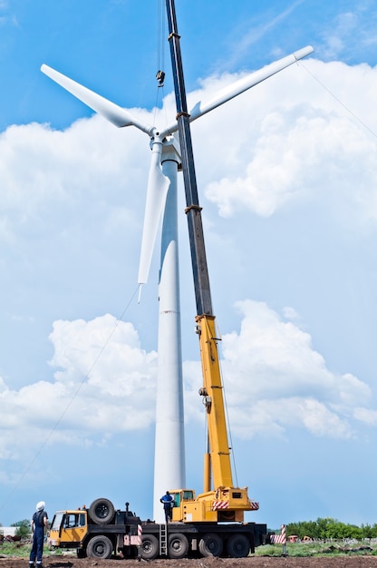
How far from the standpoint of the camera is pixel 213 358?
24484mm

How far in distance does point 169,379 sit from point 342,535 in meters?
27.9

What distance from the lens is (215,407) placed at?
2373cm

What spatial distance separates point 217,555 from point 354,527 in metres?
32.4

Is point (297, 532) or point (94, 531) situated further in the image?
point (297, 532)

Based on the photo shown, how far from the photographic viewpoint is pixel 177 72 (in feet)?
107

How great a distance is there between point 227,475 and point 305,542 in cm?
1812

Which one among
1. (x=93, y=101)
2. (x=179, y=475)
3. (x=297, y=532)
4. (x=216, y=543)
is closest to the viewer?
(x=216, y=543)

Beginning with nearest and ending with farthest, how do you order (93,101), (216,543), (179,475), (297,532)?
(216,543) < (179,475) < (93,101) < (297,532)

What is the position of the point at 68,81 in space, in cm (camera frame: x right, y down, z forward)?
(-685, -1156, 3731)

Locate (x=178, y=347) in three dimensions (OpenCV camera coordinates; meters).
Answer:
(-0.50, 3.04, 31.56)

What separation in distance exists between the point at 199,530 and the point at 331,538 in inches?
1158

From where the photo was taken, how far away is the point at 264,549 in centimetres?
3162

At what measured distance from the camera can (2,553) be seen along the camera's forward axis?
3175 centimetres

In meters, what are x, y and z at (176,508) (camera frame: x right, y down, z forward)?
(-0.48, 8.75, 25.50)

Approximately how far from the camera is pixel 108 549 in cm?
2548

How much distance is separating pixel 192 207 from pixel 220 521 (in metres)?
12.5

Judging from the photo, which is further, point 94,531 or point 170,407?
point 170,407

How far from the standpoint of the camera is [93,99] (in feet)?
118

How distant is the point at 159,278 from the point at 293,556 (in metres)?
14.5

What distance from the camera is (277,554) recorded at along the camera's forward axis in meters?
29.0

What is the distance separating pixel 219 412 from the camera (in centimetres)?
2384
